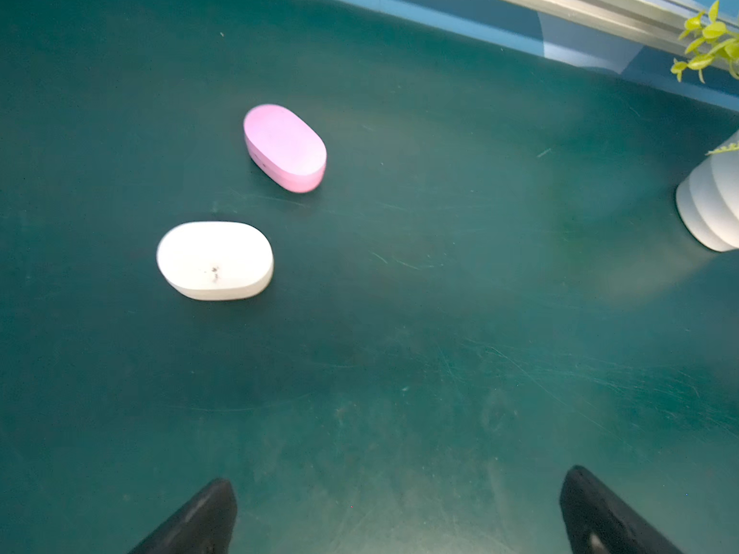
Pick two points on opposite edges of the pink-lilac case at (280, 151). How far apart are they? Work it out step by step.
Physical size ≈ 4.4 cm
Opposite edges: (263, 171), (306, 123)
Apparent size = √((306 - 263)² + (171 - 123)²) = 64 px
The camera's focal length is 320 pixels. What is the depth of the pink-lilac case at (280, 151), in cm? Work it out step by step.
Depth = focal length · physical size / apparent size = 320 · 4.4 / 64 = 22.0 cm
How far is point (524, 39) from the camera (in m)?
0.372
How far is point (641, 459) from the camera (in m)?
0.263
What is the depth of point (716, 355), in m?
0.324
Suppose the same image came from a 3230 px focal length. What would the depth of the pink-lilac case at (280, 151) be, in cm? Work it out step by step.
Depth = focal length · physical size / apparent size = 3230 · 4.4 / 64 = 222.1 cm
